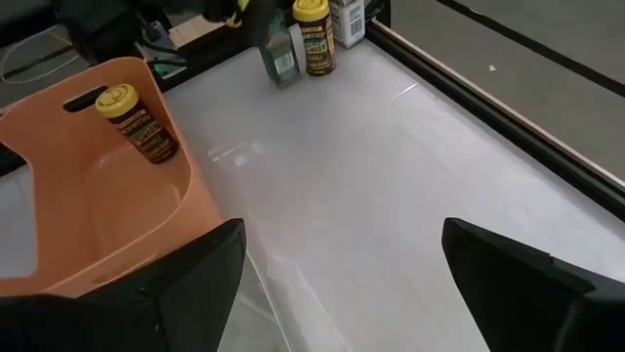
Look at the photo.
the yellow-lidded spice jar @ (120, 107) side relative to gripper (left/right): Left
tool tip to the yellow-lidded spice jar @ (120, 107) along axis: 281 mm
